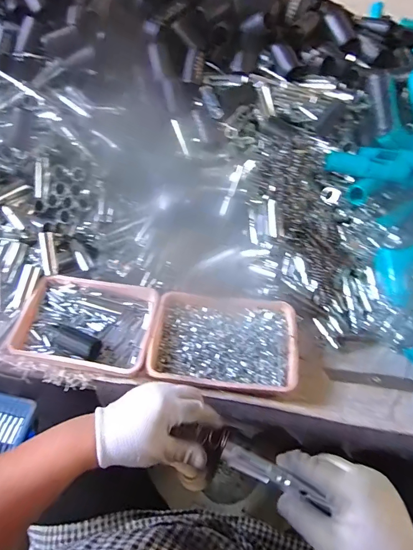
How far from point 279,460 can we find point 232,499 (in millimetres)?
680

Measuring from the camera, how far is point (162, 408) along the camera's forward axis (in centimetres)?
36.9

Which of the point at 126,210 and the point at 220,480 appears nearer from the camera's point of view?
the point at 126,210

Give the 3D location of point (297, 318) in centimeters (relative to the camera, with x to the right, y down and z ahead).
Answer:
(13.7, 6.6, 57.1)

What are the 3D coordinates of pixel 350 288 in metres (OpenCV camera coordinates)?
(0.221, 0.020, 0.587)

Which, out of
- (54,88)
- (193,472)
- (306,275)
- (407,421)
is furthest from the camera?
(193,472)

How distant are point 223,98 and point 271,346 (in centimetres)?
42.5

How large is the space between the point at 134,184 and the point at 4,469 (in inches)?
17.87

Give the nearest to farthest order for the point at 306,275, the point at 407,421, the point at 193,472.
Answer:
the point at 407,421
the point at 306,275
the point at 193,472

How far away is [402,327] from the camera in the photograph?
0.57 meters

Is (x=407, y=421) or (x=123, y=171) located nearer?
(x=407, y=421)

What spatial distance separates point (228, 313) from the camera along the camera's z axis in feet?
1.88

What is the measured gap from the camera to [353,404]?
520 mm

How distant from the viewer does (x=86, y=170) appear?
25.01 inches

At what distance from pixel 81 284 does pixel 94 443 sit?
29.7 cm

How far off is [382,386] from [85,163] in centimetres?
58.5

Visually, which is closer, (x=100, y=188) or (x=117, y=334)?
(x=117, y=334)

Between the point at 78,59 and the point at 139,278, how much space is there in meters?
0.38

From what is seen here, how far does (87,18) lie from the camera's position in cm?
59.7

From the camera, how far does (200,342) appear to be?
0.55 m

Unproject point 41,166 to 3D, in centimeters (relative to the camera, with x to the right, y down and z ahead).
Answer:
(-28.3, -18.6, 62.4)

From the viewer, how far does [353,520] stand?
12.41 inches

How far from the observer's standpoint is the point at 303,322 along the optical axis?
0.58m
